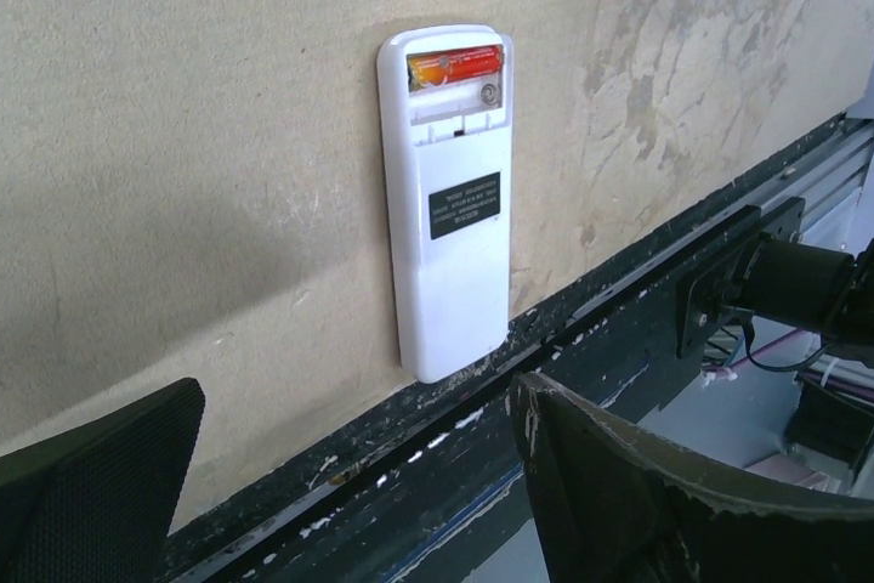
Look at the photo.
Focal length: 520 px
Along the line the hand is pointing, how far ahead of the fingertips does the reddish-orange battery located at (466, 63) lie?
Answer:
3.9 inches
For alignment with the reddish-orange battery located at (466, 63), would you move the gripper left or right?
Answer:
right
